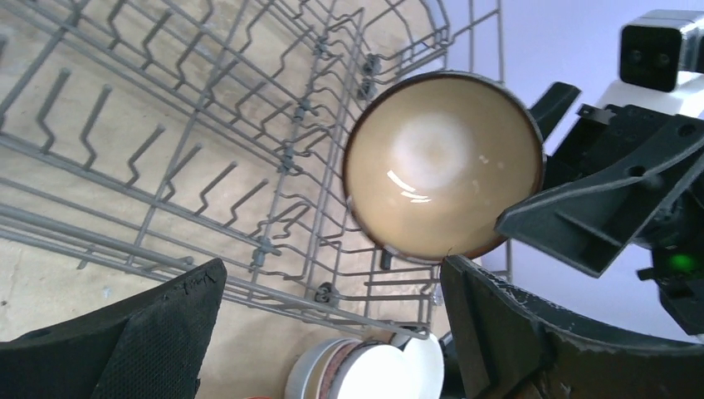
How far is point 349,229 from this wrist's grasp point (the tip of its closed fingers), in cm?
35.4

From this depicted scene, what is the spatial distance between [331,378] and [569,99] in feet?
1.01

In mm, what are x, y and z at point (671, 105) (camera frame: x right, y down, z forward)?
(201, -62, 225)

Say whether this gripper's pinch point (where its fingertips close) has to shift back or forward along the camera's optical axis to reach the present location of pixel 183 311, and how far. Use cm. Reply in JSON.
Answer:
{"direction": "back", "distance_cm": 4.0}

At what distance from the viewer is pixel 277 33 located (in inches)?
18.50

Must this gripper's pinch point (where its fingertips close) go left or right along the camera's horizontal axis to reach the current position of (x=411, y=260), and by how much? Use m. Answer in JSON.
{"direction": "right", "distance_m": 0.040}

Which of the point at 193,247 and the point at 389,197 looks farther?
the point at 193,247

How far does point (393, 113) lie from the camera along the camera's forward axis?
7.84 inches

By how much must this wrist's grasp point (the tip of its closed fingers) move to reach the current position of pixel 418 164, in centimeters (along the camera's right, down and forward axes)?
(4.4, -4.8, 6.7)

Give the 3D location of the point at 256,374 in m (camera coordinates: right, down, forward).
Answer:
(-0.106, 0.180, 0.372)

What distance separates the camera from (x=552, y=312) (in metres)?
0.09

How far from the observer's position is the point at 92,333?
0.07 m

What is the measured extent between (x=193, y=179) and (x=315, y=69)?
24.5 centimetres

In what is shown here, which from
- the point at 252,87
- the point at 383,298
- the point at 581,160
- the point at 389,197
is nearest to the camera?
the point at 389,197

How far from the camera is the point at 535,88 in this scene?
2.339ft

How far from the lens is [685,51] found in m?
0.21

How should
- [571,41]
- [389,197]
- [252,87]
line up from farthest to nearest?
[571,41]
[252,87]
[389,197]

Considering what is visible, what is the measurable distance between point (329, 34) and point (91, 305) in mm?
464

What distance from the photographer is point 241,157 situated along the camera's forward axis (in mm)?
402

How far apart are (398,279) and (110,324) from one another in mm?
516

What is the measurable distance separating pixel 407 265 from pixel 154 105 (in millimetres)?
427

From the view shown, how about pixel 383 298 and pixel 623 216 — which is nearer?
pixel 623 216

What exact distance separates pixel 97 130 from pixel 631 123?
0.41 metres

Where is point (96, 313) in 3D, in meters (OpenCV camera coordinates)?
(-0.063, 0.027, 0.086)

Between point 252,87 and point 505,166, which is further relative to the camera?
point 252,87

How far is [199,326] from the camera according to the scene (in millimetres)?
119

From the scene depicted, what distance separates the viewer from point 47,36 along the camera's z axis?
29.1 cm
